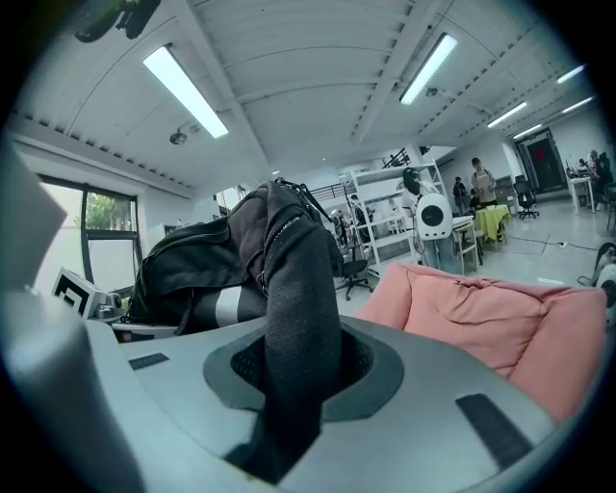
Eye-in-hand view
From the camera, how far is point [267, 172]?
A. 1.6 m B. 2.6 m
B.
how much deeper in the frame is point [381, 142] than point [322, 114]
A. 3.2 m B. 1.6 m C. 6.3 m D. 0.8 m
D.
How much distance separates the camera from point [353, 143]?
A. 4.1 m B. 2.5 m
B.
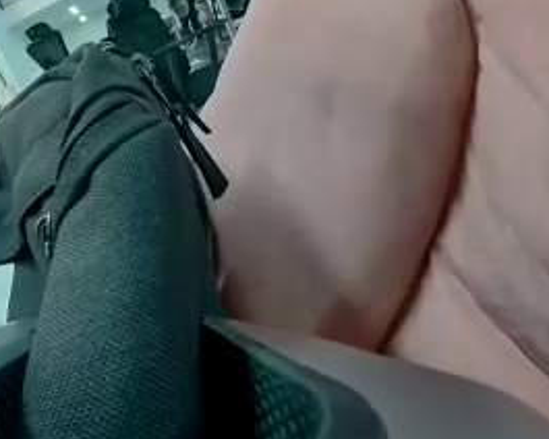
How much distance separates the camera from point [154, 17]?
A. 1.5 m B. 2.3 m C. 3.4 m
A.
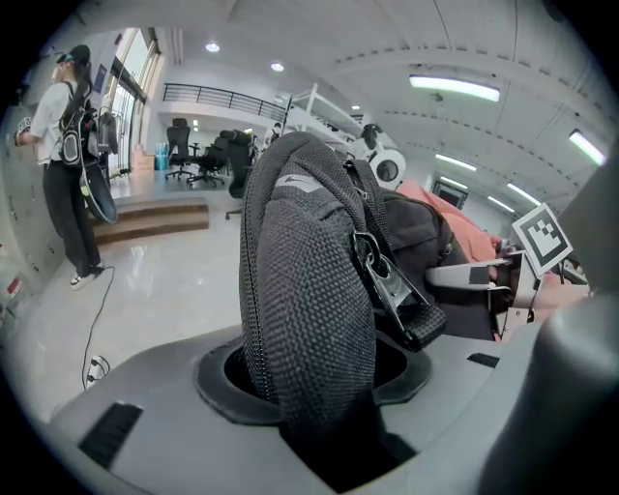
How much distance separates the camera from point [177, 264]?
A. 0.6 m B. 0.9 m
B.
